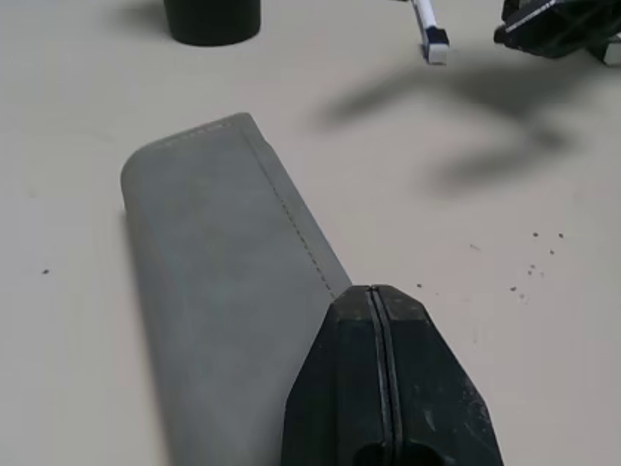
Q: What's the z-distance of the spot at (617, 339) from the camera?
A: About 0.182 m from the camera.
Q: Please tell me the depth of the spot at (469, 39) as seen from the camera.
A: Maybe 0.391 m.
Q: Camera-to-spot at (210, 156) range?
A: Somewhere near 0.210 m.
